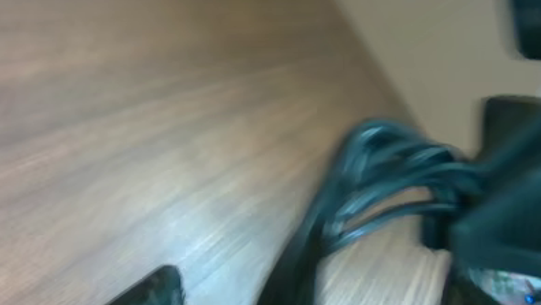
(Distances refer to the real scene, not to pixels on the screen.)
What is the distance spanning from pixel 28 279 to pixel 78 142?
0.11m

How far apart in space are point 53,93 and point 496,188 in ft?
1.18

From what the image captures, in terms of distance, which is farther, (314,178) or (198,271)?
(314,178)

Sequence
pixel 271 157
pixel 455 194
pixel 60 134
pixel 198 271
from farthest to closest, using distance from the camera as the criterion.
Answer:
pixel 271 157 > pixel 198 271 > pixel 60 134 > pixel 455 194

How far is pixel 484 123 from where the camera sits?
18.0 cm

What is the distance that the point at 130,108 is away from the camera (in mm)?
433

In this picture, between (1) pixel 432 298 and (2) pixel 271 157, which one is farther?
(1) pixel 432 298

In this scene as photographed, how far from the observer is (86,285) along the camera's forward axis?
0.34 metres

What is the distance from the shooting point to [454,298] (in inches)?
3.31

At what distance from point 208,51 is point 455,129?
55.6 centimetres

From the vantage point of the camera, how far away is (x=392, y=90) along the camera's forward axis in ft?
2.89

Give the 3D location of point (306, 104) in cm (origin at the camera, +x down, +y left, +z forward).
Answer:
(-6.9, -5.4, 63.9)

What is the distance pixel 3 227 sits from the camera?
0.32m

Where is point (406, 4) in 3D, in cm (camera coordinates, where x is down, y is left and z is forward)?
(-28.8, -26.6, 82.9)

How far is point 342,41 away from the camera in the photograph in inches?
32.33

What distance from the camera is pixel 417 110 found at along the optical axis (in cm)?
89.3

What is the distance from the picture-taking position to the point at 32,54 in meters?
0.39

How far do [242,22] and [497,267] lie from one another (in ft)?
1.77

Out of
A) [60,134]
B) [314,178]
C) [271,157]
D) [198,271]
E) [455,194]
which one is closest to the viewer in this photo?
[455,194]

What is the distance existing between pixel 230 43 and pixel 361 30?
410mm

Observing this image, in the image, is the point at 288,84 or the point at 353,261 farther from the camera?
the point at 288,84

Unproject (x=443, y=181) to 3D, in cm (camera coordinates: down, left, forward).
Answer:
(0.9, -5.5, 13.7)

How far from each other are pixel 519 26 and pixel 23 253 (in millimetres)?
331
